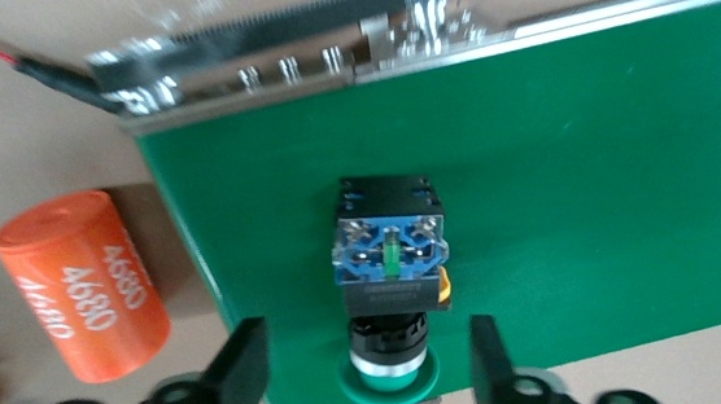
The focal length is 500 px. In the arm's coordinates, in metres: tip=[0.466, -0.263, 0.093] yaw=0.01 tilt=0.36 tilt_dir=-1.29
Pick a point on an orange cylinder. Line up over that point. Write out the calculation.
Orange cylinder: at (69, 257)
Spot straight below the gripper: (368, 322)
Gap right in the picture ≈ -0.125 m
Gap up in the picture ≈ -0.003 m
Picture right, in the arm's axes = (cos(yaw), sin(yaw)) = (cos(0.01), sin(0.01)) = (1.000, 0.010)
Picture up, in the arm's axes = (-sin(yaw), cos(yaw)) = (-0.010, 1.000)
Move = gap right × picture right + gap up × picture up = -0.125 × (1.000, 0.010) + (-0.003) × (-0.010, 1.000) = (-0.125, -0.004) m
Target = tip + move = (0.466, -0.263) + (-0.125, -0.004) = (0.341, -0.267) m
Distance to move = √((-0.125)² + (-0.004)²) = 0.125 m
Lined up to begin with (within 0.02 m)? 0.125 ≥ 0.02, so no
